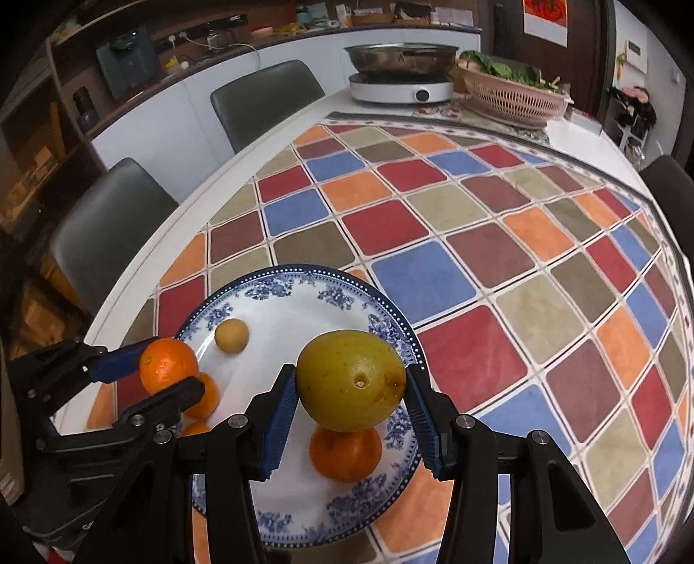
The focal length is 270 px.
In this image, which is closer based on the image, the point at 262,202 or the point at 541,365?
the point at 541,365

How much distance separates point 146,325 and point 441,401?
305 mm

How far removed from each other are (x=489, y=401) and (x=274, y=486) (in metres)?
0.157

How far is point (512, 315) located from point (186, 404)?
9.22 inches

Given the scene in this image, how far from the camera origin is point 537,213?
0.245m

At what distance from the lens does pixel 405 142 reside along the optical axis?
0.362 meters

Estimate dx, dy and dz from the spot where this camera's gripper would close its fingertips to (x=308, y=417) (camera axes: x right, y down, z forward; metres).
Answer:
(-0.030, 0.044, 0.038)

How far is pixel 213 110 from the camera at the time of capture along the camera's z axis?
0.737m

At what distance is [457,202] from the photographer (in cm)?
26.7

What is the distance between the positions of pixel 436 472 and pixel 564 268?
0.245 metres

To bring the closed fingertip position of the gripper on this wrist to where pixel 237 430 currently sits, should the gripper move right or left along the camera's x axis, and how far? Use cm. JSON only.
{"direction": "left", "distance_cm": 3.7}

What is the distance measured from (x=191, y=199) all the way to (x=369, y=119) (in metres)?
0.364

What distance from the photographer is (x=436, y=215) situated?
259mm

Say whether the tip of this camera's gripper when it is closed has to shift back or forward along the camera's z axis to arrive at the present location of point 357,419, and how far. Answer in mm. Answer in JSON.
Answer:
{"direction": "back", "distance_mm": 27}

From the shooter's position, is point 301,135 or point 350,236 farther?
point 301,135

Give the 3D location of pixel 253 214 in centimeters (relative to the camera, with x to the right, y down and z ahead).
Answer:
(-12.2, -10.5, 30.7)

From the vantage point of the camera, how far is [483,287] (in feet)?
0.673

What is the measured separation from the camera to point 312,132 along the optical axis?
43.2 centimetres

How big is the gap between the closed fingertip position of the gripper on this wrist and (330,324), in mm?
76

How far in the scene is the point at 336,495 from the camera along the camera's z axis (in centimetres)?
13.2

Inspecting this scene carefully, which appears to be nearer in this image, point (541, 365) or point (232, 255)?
point (541, 365)

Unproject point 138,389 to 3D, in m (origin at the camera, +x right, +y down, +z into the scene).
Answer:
(-0.216, 0.092, 0.196)

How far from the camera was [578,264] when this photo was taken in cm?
20.1

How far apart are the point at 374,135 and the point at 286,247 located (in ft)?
0.908

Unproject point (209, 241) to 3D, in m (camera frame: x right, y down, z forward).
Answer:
(-0.177, -0.071, 0.294)

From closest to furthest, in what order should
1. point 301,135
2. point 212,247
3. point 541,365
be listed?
point 541,365, point 212,247, point 301,135

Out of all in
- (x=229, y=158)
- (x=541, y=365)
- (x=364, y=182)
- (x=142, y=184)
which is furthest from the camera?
(x=229, y=158)
